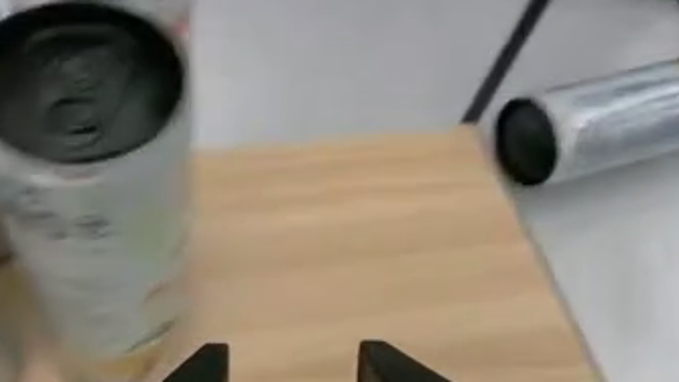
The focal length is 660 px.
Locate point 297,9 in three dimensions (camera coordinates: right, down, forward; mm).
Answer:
(-32, -132, 496)

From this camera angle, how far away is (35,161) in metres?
0.139

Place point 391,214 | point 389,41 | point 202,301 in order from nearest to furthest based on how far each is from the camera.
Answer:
point 202,301 < point 391,214 < point 389,41

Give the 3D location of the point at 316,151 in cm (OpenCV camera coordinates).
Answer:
(-1.4, -2.0, 35.4)

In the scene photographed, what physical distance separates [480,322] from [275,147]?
134 mm

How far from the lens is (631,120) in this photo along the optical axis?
0.413 meters

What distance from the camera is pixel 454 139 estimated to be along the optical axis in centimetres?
38.1

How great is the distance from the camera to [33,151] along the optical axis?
14.0 cm

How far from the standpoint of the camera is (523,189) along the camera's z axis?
16.94 inches

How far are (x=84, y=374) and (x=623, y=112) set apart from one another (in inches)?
13.04

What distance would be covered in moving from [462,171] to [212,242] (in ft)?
0.464

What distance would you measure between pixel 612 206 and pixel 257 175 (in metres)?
0.231

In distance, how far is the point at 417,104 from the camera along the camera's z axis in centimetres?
45.9

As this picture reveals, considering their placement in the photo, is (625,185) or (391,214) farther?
(625,185)

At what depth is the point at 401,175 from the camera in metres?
0.357

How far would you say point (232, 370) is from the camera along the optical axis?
0.274 m

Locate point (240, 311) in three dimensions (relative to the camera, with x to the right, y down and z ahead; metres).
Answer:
(-0.045, 0.054, 0.291)

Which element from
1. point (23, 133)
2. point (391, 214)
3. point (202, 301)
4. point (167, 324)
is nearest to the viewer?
point (23, 133)

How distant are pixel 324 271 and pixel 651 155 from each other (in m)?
0.239

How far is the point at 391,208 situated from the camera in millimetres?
344

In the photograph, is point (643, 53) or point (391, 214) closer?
point (391, 214)

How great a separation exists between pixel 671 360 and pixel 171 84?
33.1cm

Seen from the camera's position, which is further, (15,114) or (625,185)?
(625,185)
